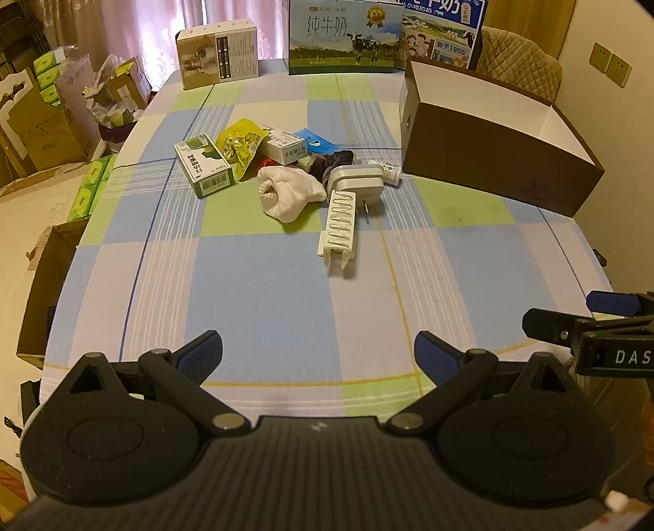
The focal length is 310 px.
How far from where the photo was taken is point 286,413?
0.243 meters

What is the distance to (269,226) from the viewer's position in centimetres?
36.4

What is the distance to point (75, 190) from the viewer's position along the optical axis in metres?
0.793

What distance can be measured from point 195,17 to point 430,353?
173.2 centimetres

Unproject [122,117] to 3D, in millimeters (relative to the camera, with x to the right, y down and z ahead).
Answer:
(-749, -546, 893)

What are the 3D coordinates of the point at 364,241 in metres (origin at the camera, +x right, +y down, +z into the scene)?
(0.054, -0.023, 0.356)

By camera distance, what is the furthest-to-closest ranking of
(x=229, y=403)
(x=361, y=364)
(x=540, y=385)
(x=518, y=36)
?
(x=518, y=36), (x=361, y=364), (x=229, y=403), (x=540, y=385)

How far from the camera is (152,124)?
1.651 ft

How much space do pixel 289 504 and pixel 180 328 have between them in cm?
27.9

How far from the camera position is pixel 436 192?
0.417m

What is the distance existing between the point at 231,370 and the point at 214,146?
0.349m

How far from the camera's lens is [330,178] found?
343mm

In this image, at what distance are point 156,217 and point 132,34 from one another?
1.559 meters

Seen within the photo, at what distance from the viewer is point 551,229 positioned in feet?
1.279

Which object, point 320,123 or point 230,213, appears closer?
point 230,213

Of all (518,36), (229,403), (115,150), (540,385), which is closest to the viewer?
(540,385)

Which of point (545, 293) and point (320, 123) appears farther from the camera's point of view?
point (320, 123)

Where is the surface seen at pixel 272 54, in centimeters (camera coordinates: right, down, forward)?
(-25.4, -111.9, 136.8)

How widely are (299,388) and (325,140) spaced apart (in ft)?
1.220

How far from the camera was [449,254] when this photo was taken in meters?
0.352

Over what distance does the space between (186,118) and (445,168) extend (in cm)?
48.3

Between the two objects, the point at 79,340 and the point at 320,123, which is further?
the point at 320,123

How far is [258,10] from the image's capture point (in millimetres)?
1145
